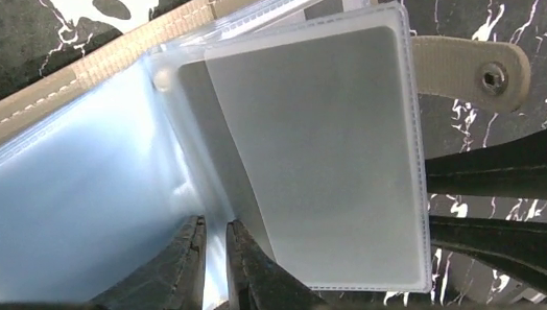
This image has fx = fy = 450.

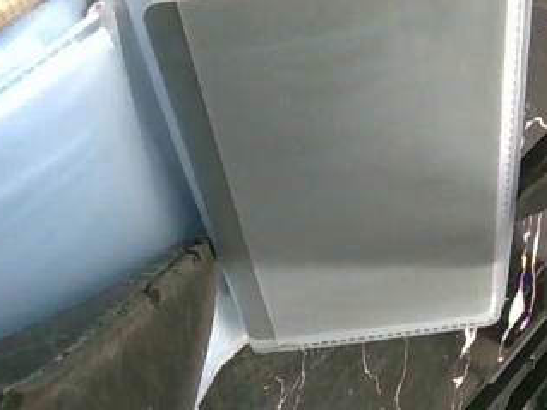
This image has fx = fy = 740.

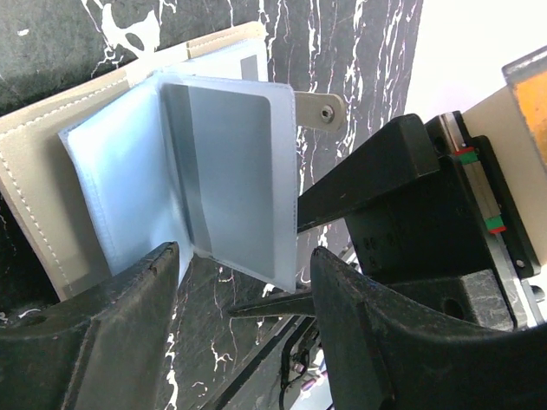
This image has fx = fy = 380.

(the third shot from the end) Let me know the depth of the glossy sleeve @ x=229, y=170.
around 13.2 cm
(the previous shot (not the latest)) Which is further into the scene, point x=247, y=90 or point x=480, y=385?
point x=480, y=385
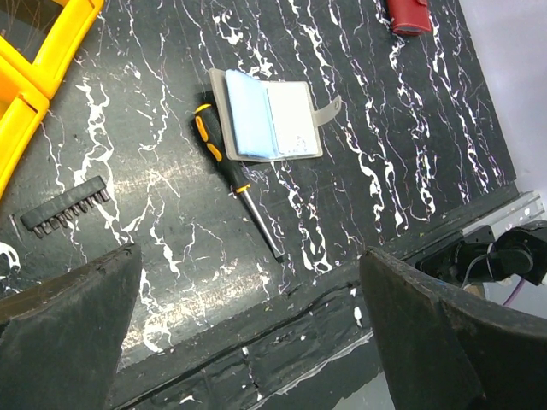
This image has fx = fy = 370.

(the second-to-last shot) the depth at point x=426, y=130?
around 13.8 cm
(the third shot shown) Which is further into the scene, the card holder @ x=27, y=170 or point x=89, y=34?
point x=89, y=34
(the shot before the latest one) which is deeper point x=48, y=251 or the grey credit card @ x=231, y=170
the grey credit card @ x=231, y=170
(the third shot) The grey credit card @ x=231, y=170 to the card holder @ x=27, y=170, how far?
around 7.0 cm
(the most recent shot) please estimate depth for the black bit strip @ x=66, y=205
around 32.9 cm
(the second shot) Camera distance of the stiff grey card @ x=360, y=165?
around 12.8 cm
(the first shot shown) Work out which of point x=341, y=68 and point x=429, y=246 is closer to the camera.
point x=341, y=68
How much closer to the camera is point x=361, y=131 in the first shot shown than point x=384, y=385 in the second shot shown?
13.4 cm
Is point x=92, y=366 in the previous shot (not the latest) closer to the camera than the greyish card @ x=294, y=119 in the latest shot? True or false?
true
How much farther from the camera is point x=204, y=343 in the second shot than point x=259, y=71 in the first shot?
3.4 cm
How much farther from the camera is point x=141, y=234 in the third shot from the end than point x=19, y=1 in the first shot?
3.5 cm
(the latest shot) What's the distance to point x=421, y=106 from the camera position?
around 62.3 cm
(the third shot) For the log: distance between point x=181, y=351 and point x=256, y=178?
around 13.8 cm
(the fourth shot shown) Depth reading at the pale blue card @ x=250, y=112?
around 41.6 cm
